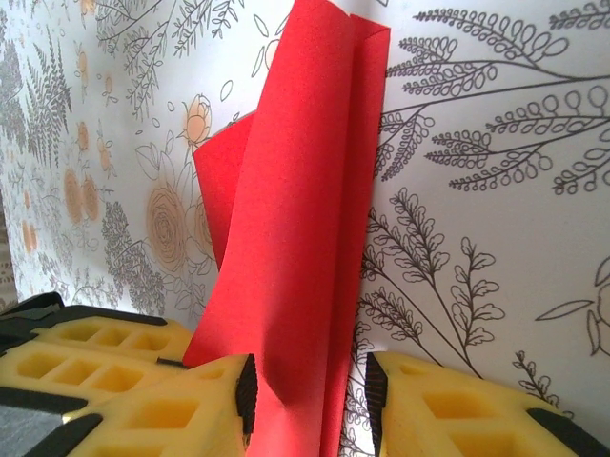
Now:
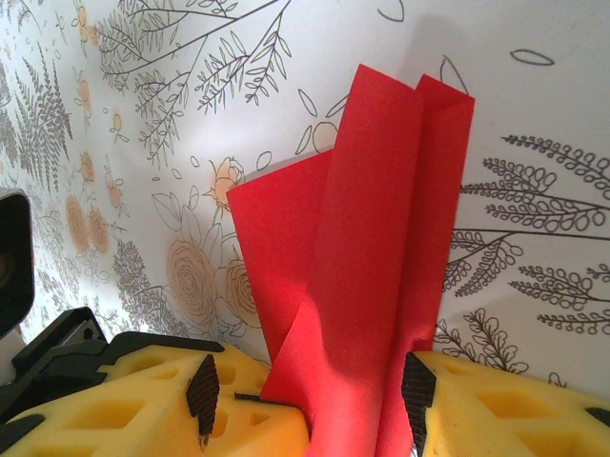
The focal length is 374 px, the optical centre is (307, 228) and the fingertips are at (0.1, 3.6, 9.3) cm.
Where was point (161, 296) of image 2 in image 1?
[141, 251]
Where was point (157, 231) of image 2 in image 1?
[139, 185]
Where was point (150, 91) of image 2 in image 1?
[135, 48]
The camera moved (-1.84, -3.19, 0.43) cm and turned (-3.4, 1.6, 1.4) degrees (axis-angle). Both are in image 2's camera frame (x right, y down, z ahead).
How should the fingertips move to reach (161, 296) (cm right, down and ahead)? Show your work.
In image 1: (141, 251)
Lens distortion: small
Corrected for the turn = (141, 251) rotated by (3.4, -1.6, -1.4) degrees = (129, 233)
Shift in y = 233 - 296 = -63 px
Pixels from centre = 233 - 228 = 5 px
Depth = (focal length × move down - pixels from centre × move ahead) / shift = (374 × (-3.19) - 5 × 0.43) / (-63) = (-1193.06 - 2.15) / (-63) = -1195.21 / (-63) = 19.0 cm
Right of the camera = (x - centre x) × depth / focal length = (161 - 307) × 19.0 / 374 = -7.4 cm
Down from the camera = (y - centre y) × depth / focal length = (296 - 228) × 19.0 / 374 = 3.5 cm
Offset = (right, down, depth) - fingertips = (-7.4, 3.5, 19.0) - (0.1, 3.6, 9.3) = (-7.5, -0.1, 9.7) cm
Would closing now pinch that exact spot? no
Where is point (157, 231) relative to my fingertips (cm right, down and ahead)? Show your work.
In image 1: (139, 185)
Lens distortion: small
Corrected for the turn = (139, 185) rotated by (3.4, -1.6, -1.4) degrees = (124, 166)
Shift in y = 166 - 231 = -65 px
Pixels from centre = 166 - 228 = -62 px
Depth = (focal length × move down - pixels from centre × move ahead) / shift = (374 × (-3.19) - (-62) × 0.43) / (-65) = (-1193.06 - (-26.66)) / (-65) = -1166.4 / (-65) = 17.9 cm
Right of the camera = (x - centre x) × depth / focal length = (157 - 307) × 17.9 / 374 = -7.2 cm
Down from the camera = (y - centre y) × depth / focal length = (231 - 228) × 17.9 / 374 = 0.1 cm
Offset = (right, down, depth) - fingertips = (-7.2, 0.1, 17.9) - (0.1, 3.6, 9.3) = (-7.3, -3.5, 8.6) cm
Would closing now pinch that exact spot? no
